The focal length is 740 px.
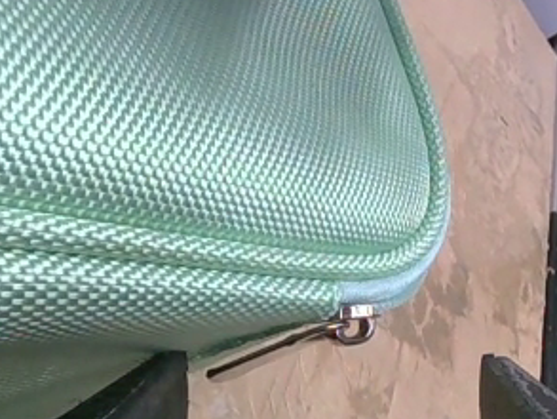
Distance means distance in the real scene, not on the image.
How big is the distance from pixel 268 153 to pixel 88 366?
47 millimetres

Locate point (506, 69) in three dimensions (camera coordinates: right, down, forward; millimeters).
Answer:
(168, -103, 536)

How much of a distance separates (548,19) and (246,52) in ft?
2.040

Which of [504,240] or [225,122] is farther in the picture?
[504,240]

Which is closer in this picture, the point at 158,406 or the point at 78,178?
the point at 78,178

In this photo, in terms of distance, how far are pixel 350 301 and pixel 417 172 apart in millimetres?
43

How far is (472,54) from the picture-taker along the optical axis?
0.490m

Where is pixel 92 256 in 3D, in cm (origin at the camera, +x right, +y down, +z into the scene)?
(-2.2, 0.6, 9.3)

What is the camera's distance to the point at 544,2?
666 mm

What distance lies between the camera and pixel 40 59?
3.73 inches

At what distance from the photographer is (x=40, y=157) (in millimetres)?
89

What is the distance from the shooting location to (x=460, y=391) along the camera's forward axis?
317 millimetres

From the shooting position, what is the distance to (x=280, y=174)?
121 mm

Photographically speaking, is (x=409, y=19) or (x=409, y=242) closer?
(x=409, y=242)

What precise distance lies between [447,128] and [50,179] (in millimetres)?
350

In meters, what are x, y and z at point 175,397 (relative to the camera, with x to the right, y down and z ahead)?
(-0.019, 0.035, 0.140)

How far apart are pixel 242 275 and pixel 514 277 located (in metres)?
0.328

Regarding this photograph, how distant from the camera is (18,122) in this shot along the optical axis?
88mm

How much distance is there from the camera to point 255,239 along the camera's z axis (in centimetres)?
11.2

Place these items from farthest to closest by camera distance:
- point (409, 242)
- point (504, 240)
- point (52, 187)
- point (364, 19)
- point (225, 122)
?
point (504, 240)
point (364, 19)
point (409, 242)
point (225, 122)
point (52, 187)

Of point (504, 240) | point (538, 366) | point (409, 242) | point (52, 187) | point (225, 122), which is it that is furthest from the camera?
point (504, 240)

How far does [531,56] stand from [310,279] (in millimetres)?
538

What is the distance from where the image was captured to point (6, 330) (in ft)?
0.294
